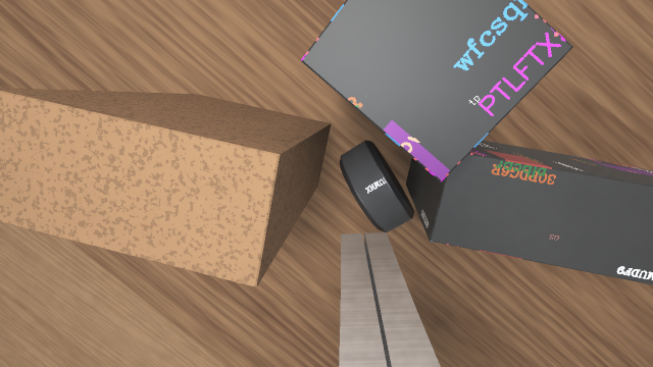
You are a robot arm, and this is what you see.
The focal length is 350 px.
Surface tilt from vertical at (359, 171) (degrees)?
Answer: 53
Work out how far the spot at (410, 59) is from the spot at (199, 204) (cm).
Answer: 11.7
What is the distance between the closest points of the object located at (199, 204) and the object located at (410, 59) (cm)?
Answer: 3.7
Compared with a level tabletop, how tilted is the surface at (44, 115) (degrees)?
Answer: 0
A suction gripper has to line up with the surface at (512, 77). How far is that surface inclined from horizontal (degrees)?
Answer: 0
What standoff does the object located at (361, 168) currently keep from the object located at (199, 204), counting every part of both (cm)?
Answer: 1.9
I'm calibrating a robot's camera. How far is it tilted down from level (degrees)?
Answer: 75
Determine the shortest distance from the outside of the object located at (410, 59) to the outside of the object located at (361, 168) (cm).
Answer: 2.0
